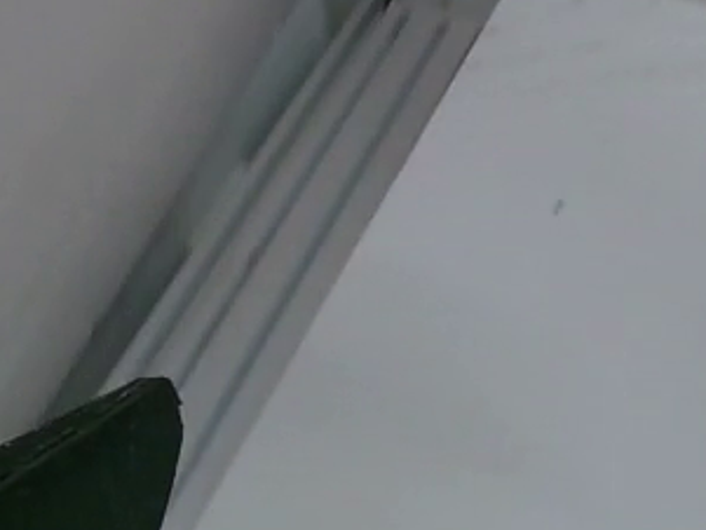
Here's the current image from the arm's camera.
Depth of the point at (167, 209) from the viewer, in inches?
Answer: around 25.1 in
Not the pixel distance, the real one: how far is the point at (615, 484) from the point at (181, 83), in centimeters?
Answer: around 36.5 cm
